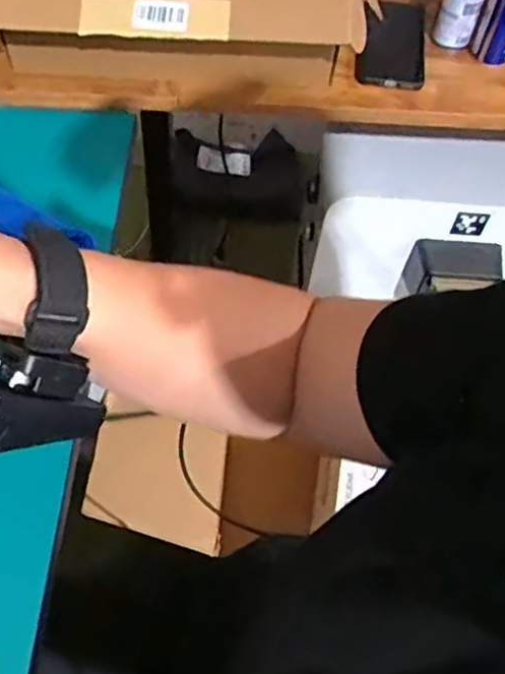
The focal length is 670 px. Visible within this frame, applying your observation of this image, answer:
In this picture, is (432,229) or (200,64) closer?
(200,64)

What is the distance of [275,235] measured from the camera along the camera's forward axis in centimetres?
166.4

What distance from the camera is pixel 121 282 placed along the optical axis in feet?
1.043

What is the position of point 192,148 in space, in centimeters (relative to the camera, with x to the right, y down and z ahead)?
(-14.0, -44.0, 153.3)

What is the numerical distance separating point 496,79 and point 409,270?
0.276 m

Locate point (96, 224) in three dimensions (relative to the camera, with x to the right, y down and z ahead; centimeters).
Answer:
(-13.2, -9.5, 55.4)

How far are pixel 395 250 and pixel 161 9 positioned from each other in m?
0.501

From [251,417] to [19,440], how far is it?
0.419 feet

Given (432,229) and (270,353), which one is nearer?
(270,353)

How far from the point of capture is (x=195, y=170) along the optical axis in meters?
1.522

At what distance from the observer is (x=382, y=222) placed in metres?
0.927

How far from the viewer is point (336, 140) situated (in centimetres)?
95.5

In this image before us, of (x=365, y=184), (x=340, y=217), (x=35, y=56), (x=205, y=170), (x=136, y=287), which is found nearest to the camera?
(x=136, y=287)

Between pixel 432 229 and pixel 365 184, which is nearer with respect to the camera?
pixel 432 229

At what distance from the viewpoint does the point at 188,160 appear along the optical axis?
4.978 feet

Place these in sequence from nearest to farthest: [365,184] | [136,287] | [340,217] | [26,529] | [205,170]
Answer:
[136,287] < [26,529] < [340,217] < [365,184] < [205,170]

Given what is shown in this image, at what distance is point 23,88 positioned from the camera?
718 mm

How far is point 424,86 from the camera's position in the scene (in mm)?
729

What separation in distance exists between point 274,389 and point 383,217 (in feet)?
1.971

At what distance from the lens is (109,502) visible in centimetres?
81.0

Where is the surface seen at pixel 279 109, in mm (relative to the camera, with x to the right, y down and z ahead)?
(31, -254, 733)

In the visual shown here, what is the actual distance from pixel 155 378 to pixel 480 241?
716 mm

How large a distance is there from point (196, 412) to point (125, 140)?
352mm
